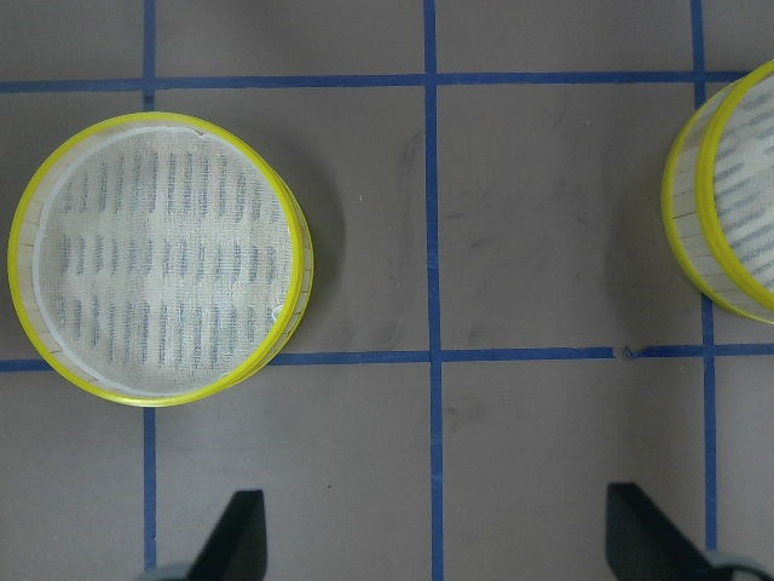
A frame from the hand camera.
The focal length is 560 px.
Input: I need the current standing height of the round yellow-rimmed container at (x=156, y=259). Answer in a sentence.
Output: It's 7 centimeters tall.
